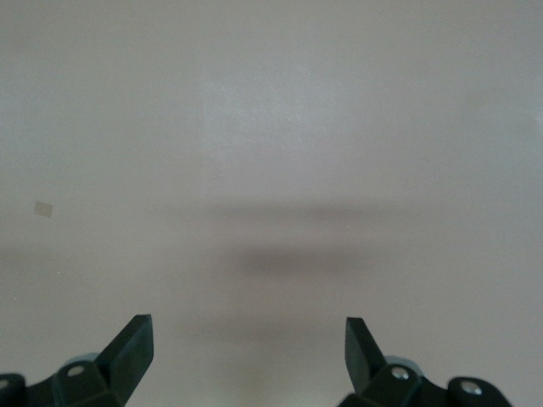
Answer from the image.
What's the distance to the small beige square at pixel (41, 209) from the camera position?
22.4 in.
